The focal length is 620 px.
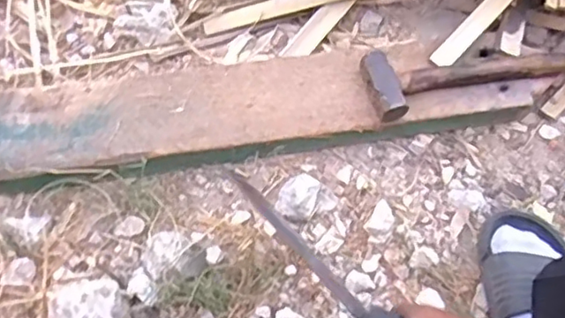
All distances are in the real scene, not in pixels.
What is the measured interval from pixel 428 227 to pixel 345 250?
0.11 meters

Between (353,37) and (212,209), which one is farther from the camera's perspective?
(353,37)

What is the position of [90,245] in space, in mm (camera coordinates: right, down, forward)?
(-221, 99, 712)

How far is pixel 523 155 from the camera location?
811 millimetres

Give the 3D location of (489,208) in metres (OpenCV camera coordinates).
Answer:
(0.256, 0.061, 0.769)

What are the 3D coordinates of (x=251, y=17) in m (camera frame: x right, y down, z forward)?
(-0.042, -0.189, 0.829)

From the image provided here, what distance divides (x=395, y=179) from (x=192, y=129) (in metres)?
0.26

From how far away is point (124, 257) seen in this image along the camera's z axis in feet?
2.33

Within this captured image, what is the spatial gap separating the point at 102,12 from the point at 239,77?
0.22 meters

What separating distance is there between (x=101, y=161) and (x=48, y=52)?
0.648 feet

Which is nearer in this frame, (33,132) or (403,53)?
(33,132)

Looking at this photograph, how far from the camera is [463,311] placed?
0.72m

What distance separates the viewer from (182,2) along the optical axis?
0.83 meters

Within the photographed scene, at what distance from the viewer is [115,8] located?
2.690 ft

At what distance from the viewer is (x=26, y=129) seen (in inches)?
27.89

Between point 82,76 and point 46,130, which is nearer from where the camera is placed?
point 46,130

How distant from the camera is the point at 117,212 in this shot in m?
0.72

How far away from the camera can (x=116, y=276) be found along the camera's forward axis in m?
0.70

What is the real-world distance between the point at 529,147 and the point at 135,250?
1.704 feet

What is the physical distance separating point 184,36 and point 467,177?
408mm

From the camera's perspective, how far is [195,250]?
0.72m
